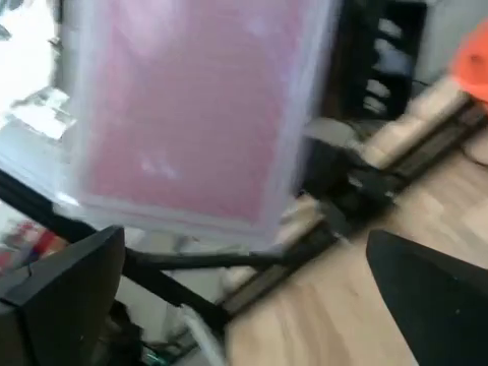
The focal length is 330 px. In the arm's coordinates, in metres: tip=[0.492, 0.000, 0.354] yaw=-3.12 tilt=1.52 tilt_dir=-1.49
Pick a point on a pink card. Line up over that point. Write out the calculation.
Pink card: pixel (199, 75)
Where the gripper would land: (249, 240)
Offset right in the picture ≈ 0.029 m (measured parallel to the ground, though from here the point appears left of the landing spot)
Offset up in the picture ≈ -0.004 m
Picture right, in the arm's axes = (cos(yaw), sin(yaw)) = (cos(-3.12), sin(-3.12)) = (-1.000, -0.022)
Picture up, in the arm's axes = (-sin(yaw), cos(yaw)) = (0.022, -1.000)
Move = offset right * picture right + offset up * picture up = 0.029 * (-1.000, -0.022) + (-0.004) * (0.022, -1.000) = (-0.029, 0.003) m
Goal = tip + move = (0.492, 0.000) + (-0.029, 0.003) = (0.463, 0.003) m
Distance to move = sqrt((-0.029)^2 + 0.003^2) = 0.029 m
Lined up before moving (within 0.02 m)? 0.029 >= 0.02, so no
